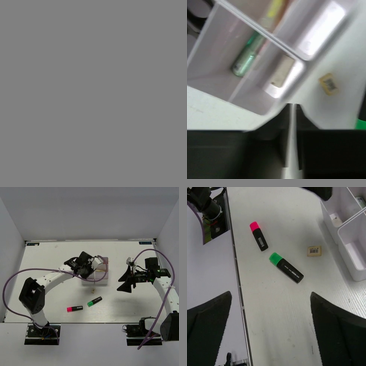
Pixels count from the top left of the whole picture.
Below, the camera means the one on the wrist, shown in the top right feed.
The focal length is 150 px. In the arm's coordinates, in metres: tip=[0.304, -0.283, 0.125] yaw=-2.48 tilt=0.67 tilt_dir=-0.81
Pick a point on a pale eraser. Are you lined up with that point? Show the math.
Pale eraser: pixel (281, 72)
Going straight down, the gripper lands at: (301, 86)
Gap right in the image ≈ -0.031 m
Gap up in the image ≈ 0.027 m
Image right, in the arm's axes = (cos(yaw), sin(yaw)) = (cos(-2.48), sin(-2.48)) = (-0.789, -0.614)
Image up, in the arm's axes = (-sin(yaw), cos(yaw)) = (0.614, -0.789)
Move = gap right × image right + gap up × image up = -0.031 × (-0.789, -0.614) + 0.027 × (0.614, -0.789) = (0.041, -0.002) m
Target = tip + move = (0.304, -0.283) + (0.041, -0.002) = (0.345, -0.285) m
Length of the move = √(0.041² + (-0.002)²) = 0.041 m
Lined up (within 0.02 m)? 0.041 ≥ 0.02, so no
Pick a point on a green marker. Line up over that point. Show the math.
Green marker: pixel (245, 60)
Going straight down, the gripper lands at: (301, 86)
Gap right in the image ≈ -0.087 m
Gap up in the image ≈ 0.046 m
Image right, in the arm's axes = (cos(yaw), sin(yaw)) = (cos(-2.48), sin(-2.48)) = (-0.789, -0.614)
Image up, in the arm's axes = (-sin(yaw), cos(yaw)) = (0.614, -0.789)
Move = gap right × image right + gap up × image up = -0.087 × (-0.789, -0.614) + 0.046 × (0.614, -0.789) = (0.097, 0.017) m
Target = tip + move = (0.304, -0.283) + (0.097, 0.017) = (0.401, -0.266) m
Length of the move = √(0.097² + 0.017²) = 0.098 m
Lined up before moving (within 0.02 m)? 0.098 ≥ 0.02, so no
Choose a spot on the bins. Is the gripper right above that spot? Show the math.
Bins: pixel (215, 44)
Going straight down, the gripper lands at: (301, 86)
Gap right in the image ≈ -0.091 m
Gap up in the image ≈ 0.065 m
Image right, in the arm's axes = (cos(yaw), sin(yaw)) = (cos(-2.48), sin(-2.48)) = (-0.789, -0.614)
Image up, in the arm's axes = (-sin(yaw), cos(yaw)) = (0.614, -0.789)
Move = gap right × image right + gap up × image up = -0.091 × (-0.789, -0.614) + 0.065 × (0.614, -0.789) = (0.112, 0.005) m
Target = tip + move = (0.304, -0.283) + (0.112, 0.005) = (0.416, -0.278) m
Length of the move = √(0.112² + 0.005²) = 0.112 m
Lined up (within 0.02 m)? 0.112 ≥ 0.02, so no
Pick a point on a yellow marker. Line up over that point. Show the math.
Yellow marker: pixel (273, 11)
Going straight down, the gripper lands at: (301, 86)
Gap right in the image ≈ -0.022 m
Gap up in the image ≈ 0.097 m
Image right, in the arm's axes = (cos(yaw), sin(yaw)) = (cos(-2.48), sin(-2.48)) = (-0.789, -0.614)
Image up, in the arm's axes = (-sin(yaw), cos(yaw)) = (0.614, -0.789)
Move = gap right × image right + gap up × image up = -0.022 × (-0.789, -0.614) + 0.097 × (0.614, -0.789) = (0.077, -0.063) m
Target = tip + move = (0.304, -0.283) + (0.077, -0.063) = (0.381, -0.346) m
Length of the move = √(0.077² + (-0.063)²) = 0.099 m
Lined up before moving (within 0.02 m)? 0.099 ≥ 0.02, so no
